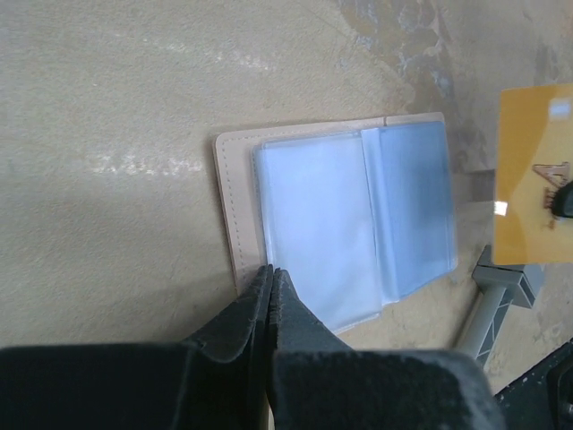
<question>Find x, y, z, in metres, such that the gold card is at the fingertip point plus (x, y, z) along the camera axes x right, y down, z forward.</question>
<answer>(0.121, -0.069, 0.011)</answer>
